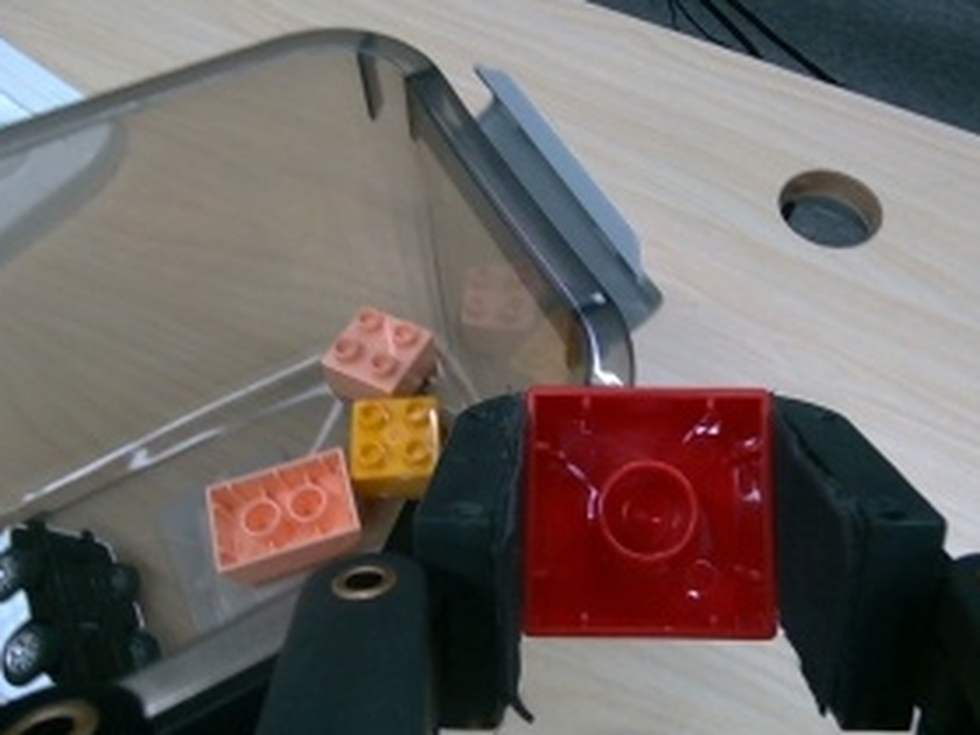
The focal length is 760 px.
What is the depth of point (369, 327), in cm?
29.8
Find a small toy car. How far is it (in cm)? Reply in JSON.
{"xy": [40, 607], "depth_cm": 22.7}
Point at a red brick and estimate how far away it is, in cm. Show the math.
Pixel: (649, 512)
Edge pixels: (649, 390), (649, 635)
Apparent size = 635 - 390 = 245 px
Actual size ≈ 3.1 cm
Distance from the camera = focal length * actual size / apparent size = 760 * 3.1 / 245 = 9.6 cm
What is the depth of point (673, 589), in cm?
9.4
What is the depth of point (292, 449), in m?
0.298
